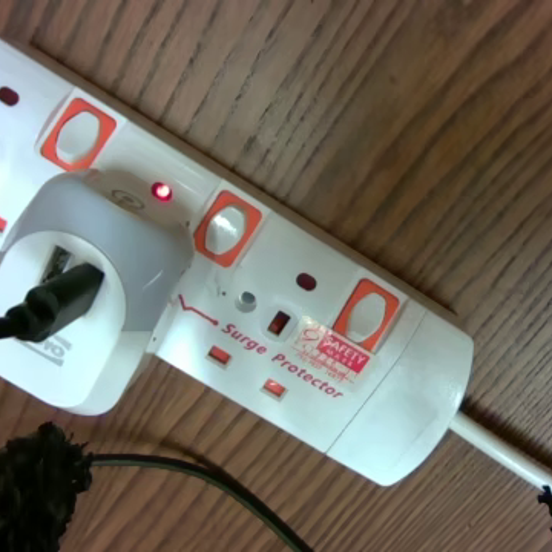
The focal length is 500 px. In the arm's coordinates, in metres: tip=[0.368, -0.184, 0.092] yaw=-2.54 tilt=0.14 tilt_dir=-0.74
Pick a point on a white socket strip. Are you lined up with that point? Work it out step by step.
White socket strip: at (293, 327)
Spot straight below the gripper: (330, 316)
Gap right in the image ≈ -0.012 m
Gap up in the image ≈ -0.004 m
Image right, in the arm's axes = (cos(yaw), sin(yaw)) = (cos(-2.54), sin(-2.54)) = (-0.824, -0.566)
Image up, in the arm's axes = (-sin(yaw), cos(yaw)) = (0.566, -0.824)
Move = gap right × image right + gap up × image up = -0.012 × (-0.824, -0.566) + (-0.004) × (0.566, -0.824) = (0.008, 0.010) m
New position = tip + move = (0.368, -0.184) + (0.008, 0.010) = (0.376, -0.174) m
Distance to move = √(0.008² + 0.010²) = 0.013 m
Lined up (within 0.02 m)? 0.013 < 0.02, so yes
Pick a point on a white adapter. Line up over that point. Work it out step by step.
White adapter: at (75, 368)
Spot straight below the gripper: (330, 316)
Gap right in the image ≈ -0.071 m
Gap up in the image ≈ -0.005 m
Image right, in the arm's axes = (cos(yaw), sin(yaw)) = (cos(-2.54), sin(-2.54)) = (-0.824, -0.566)
Image up, in the arm's axes = (-sin(yaw), cos(yaw)) = (0.566, -0.824)
Move = gap right × image right + gap up × image up = -0.071 × (-0.824, -0.566) + (-0.005) × (0.566, -0.824) = (0.056, 0.044) m
New position = tip + move = (0.368, -0.184) + (0.056, 0.044) = (0.424, -0.140) m
Distance to move = √(0.056² + 0.044²) = 0.071 m
Lined up to begin with (within 0.02 m)? 0.071 ≥ 0.02, so no
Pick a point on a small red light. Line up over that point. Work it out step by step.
Small red light: at (161, 189)
Spot straight below the gripper: (330, 316)
Gap right in the image ≈ -0.054 m
Gap up in the image ≈ 0.041 m
Image right, in the arm's axes = (cos(yaw), sin(yaw)) = (cos(-2.54), sin(-2.54)) = (-0.824, -0.566)
Image up, in the arm's axes = (-sin(yaw), cos(yaw)) = (0.566, -0.824)
Move = gap right × image right + gap up × image up = -0.054 × (-0.824, -0.566) + 0.041 × (0.566, -0.824) = (0.068, -0.003) m
New position = tip + move = (0.368, -0.184) + (0.068, -0.003) = (0.436, -0.187) m
Distance to move = √(0.068² + (-0.003)²) = 0.068 m
Lined up to begin with (within 0.02 m)? 0.068 ≥ 0.02, so no
